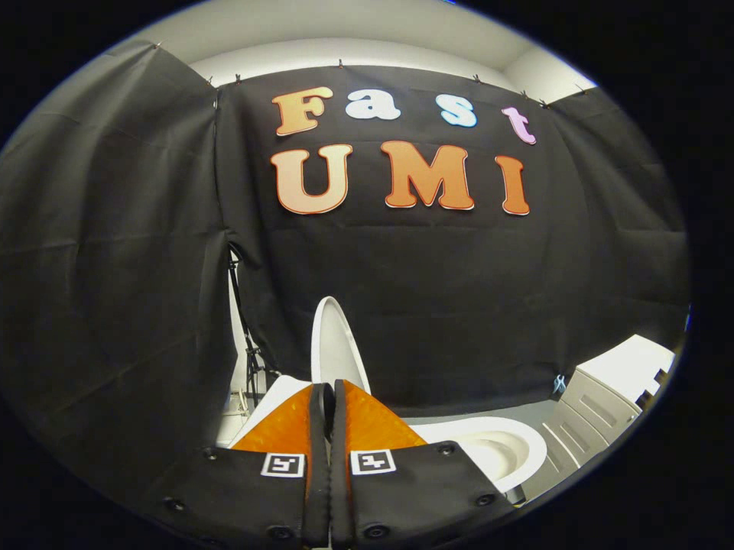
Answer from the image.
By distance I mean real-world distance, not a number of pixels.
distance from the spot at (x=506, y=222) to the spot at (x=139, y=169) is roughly 1482 mm
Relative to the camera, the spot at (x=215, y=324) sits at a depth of 917 mm.
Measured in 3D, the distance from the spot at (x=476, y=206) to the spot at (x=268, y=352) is 1341 mm.
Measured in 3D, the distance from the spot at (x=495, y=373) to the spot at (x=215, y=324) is 1450 mm.
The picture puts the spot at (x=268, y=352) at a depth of 1230 mm.
